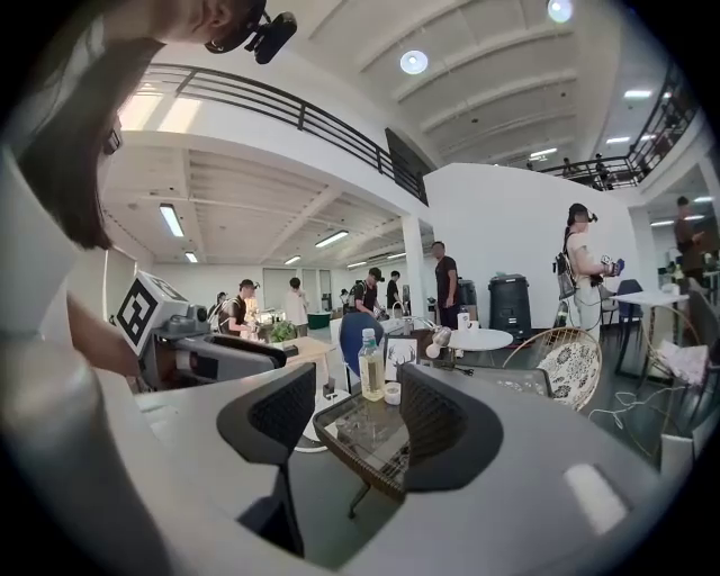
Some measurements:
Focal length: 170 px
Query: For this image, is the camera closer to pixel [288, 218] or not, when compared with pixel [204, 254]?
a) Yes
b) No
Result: a
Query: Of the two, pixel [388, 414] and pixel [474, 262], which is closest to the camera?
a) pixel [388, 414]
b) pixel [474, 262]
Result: a
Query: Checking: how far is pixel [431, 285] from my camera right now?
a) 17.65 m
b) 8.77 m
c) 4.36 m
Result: c
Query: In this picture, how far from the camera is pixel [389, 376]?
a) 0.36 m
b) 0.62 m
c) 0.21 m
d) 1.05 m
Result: b
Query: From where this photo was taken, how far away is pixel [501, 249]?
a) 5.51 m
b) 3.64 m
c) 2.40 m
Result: c
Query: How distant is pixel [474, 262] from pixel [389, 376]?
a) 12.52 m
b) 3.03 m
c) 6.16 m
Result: b
